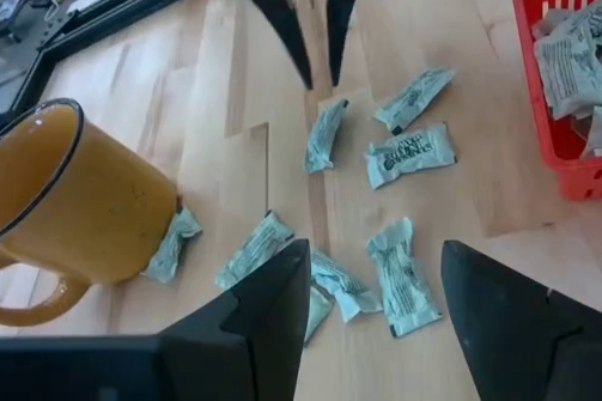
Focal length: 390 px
(1) my fingertips and the packet @ column 419, row 150: how far apart?
Solution: 0.14 m
(2) With respect to the gripper, is the amber mug located on the left or on the right?
Solution: left
(3) Give me the range from the camera to the amber mug.
Solution: 0.22 m
